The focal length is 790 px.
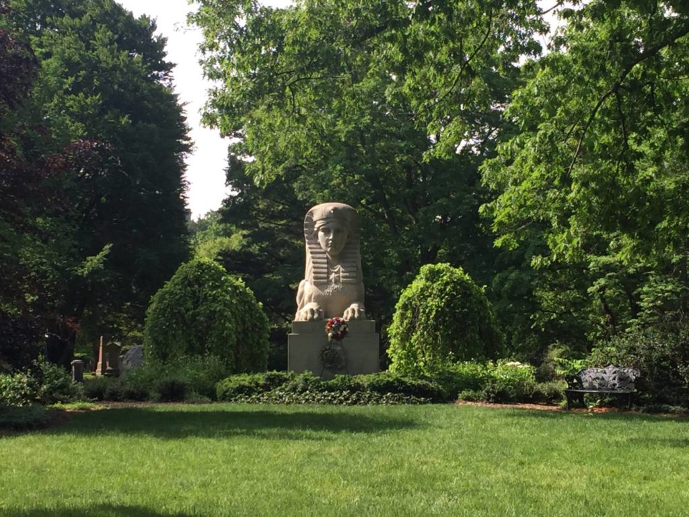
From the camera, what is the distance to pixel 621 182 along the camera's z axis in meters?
12.4

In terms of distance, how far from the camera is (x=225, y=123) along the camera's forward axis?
13.4 m

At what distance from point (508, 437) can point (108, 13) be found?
29239mm

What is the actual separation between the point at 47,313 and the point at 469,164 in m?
19.3

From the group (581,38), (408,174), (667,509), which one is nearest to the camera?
(667,509)

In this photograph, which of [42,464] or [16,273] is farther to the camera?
[16,273]

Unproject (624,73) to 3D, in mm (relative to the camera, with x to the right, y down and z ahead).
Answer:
(3711, -2446, 10523)

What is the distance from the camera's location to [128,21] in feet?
110

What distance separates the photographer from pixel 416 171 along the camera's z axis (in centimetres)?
3064

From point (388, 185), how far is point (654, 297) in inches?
465

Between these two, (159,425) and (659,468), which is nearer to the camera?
(659,468)

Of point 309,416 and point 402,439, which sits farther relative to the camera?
point 309,416

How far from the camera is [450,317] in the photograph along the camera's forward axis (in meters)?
18.2

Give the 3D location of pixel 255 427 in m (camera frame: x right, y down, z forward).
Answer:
(-1.21, 2.29, 10.76)

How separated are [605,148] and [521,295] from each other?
14.6 m

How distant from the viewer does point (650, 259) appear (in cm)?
1465

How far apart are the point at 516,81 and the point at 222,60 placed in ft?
52.2

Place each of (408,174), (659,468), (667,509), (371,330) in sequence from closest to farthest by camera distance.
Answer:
(667,509) < (659,468) < (371,330) < (408,174)

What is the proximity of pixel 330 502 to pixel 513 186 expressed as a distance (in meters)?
8.85

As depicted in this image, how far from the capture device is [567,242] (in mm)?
13711

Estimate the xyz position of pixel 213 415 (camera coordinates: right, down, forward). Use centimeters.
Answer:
(-204, 245, 1239)

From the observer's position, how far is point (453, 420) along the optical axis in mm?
11766

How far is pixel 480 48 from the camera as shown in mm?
11289
